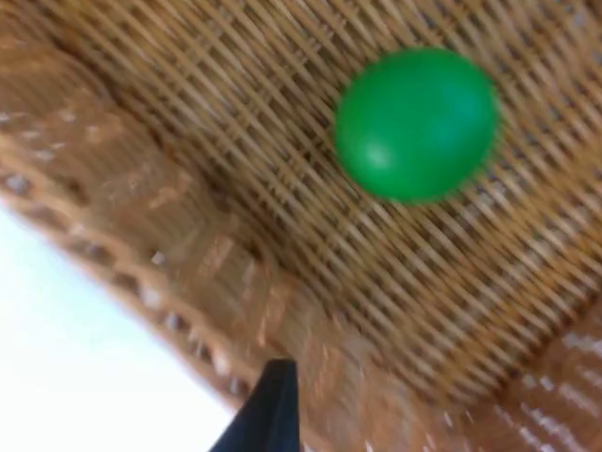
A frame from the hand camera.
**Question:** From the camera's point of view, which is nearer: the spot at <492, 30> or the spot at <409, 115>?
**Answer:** the spot at <409, 115>

